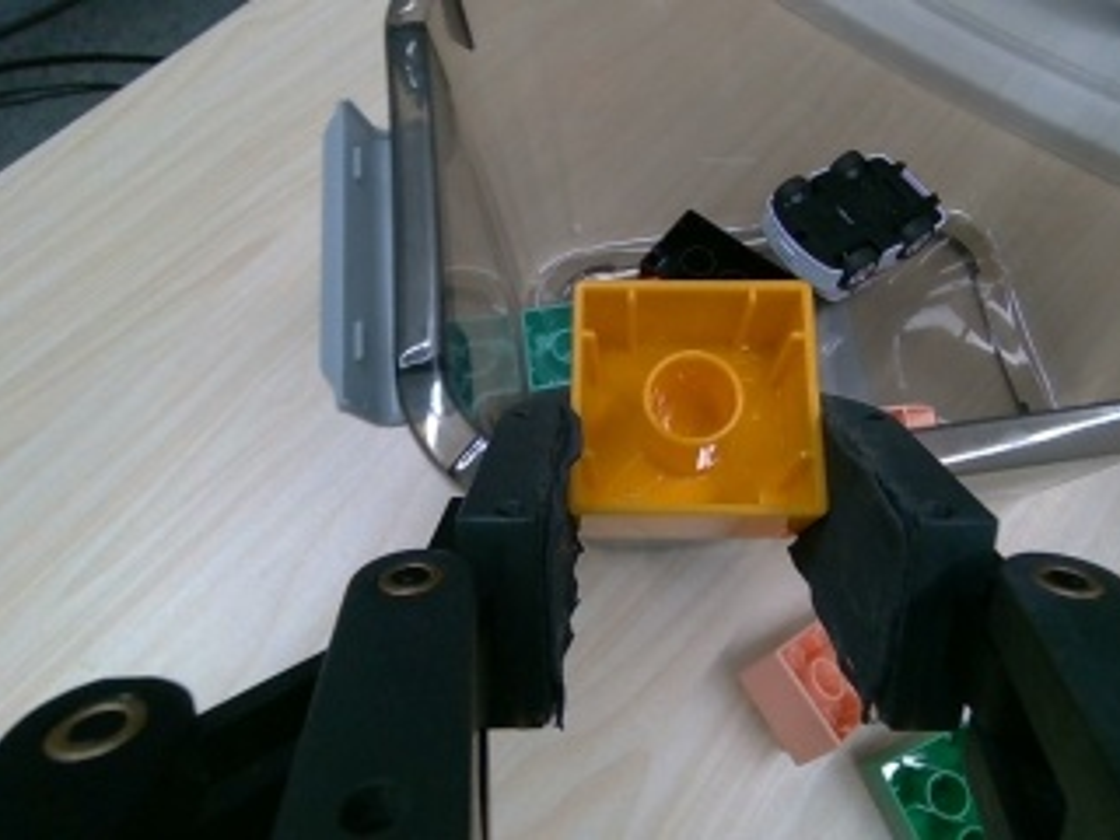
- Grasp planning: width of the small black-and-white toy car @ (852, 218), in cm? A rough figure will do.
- 5 centimeters
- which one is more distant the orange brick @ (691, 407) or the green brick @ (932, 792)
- the green brick
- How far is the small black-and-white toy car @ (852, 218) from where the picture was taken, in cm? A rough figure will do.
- 27 centimeters
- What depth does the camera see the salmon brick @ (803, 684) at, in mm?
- 228 millimeters
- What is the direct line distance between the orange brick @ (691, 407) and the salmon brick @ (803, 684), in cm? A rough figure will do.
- 14 centimeters
